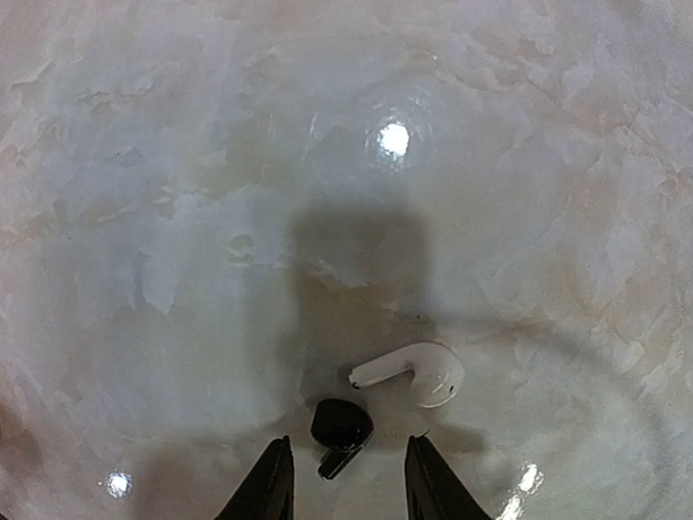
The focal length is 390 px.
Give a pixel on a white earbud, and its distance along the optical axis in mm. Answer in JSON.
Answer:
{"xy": [419, 372], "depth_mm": 108}

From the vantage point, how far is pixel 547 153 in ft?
0.317

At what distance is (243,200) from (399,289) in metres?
0.050

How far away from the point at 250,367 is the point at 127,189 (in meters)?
0.069

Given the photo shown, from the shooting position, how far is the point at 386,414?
0.111 meters

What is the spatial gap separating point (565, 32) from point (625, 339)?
99mm

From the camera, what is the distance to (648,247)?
0.097 m

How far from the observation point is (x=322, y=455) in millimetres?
115

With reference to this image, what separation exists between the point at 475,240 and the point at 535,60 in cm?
5.7

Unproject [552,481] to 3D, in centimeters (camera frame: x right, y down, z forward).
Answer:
(7.5, 8.0, 11.1)

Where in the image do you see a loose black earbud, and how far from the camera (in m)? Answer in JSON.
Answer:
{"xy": [343, 426], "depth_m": 0.106}

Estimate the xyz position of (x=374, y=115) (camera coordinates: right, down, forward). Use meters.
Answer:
(0.008, -0.039, 0.099)

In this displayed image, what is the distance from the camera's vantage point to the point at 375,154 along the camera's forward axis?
10.1 cm

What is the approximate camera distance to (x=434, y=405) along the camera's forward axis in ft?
0.359

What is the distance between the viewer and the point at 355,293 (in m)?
0.107

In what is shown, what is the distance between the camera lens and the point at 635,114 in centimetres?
9.2

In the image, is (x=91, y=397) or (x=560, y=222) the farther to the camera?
(x=91, y=397)
